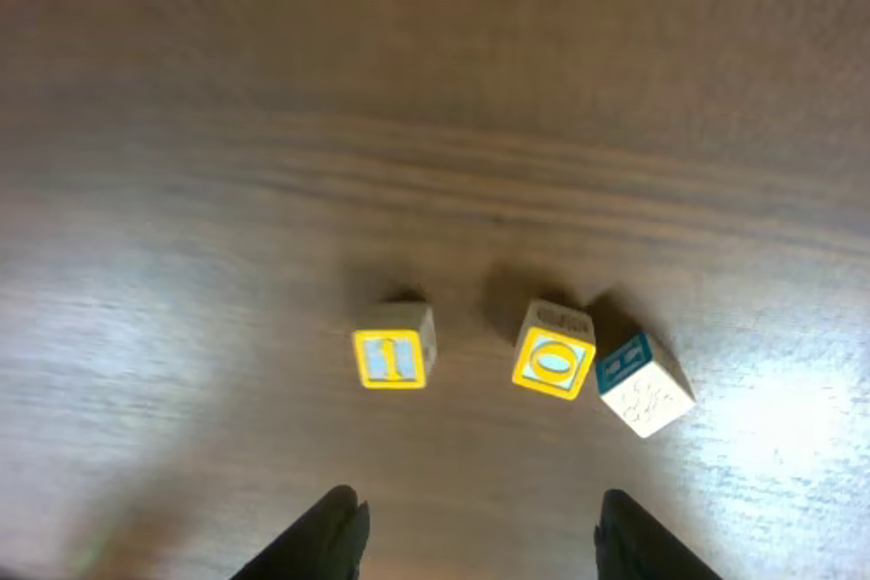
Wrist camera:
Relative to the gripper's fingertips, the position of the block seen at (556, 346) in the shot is higher.
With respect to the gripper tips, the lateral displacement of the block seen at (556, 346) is 1.3 inches to the right.
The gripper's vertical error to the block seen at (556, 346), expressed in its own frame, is 1.7 inches down.
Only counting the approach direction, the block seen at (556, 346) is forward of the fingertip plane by 5.5 inches.
